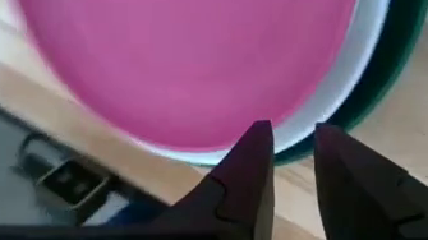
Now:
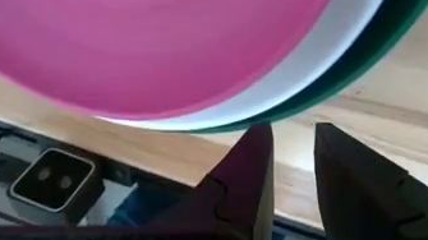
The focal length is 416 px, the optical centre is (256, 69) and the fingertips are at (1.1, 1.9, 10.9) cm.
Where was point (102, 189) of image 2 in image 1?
[105, 200]
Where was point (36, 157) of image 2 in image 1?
[58, 163]
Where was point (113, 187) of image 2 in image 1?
[115, 199]
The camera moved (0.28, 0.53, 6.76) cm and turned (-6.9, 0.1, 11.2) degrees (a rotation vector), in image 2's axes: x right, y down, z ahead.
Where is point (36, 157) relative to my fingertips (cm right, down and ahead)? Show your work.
In image 1: (58, 163)
Lens distortion: small
Without the rotation = (58, 163) rotated by (6.9, -0.1, -11.2) degrees = (79, 147)
Shift in x = 79 - 36 = 43 px
Pixels from centre = 79 - 256 = -177 px
Depth = (focal length · move right - pixels from centre · move ahead) / shift = (416 · 0.28 - (-177) · 6.76) / 43 = (116.48 - (-1196.52)) / 43 = 1313 / 43 = 30.5 cm
Right of the camera ≈ -16.3 cm
Down from the camera ≈ 6.6 cm
From the fingertips = (right, down, depth) - fingertips = (-16.3, 6.6, 30.5) - (1.1, 1.9, 10.9) = (-17.4, 4.7, 19.6) cm
Would closing now pinch that exact spot? no
